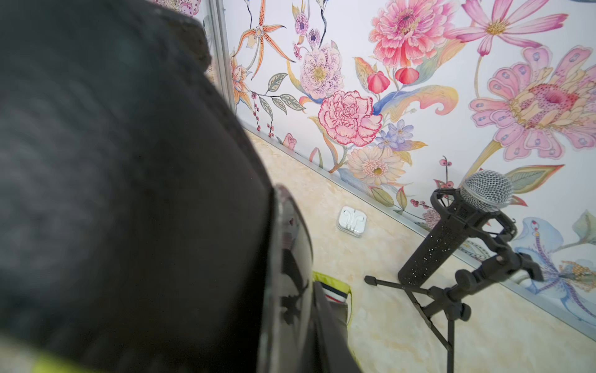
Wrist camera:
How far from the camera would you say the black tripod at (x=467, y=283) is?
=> Looks like 0.248 meters.
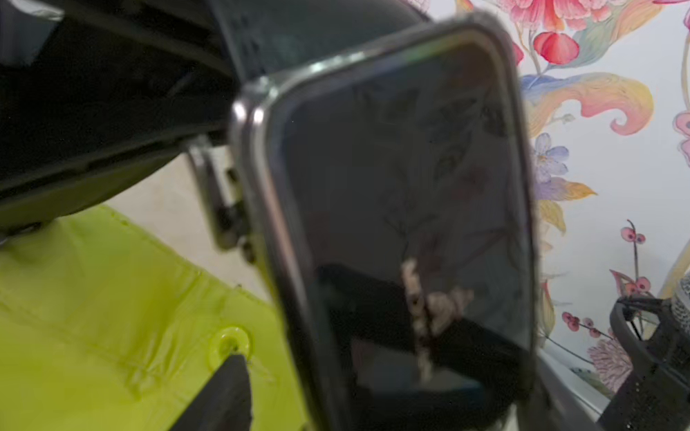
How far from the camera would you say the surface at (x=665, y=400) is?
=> Looks like 0.287 meters.
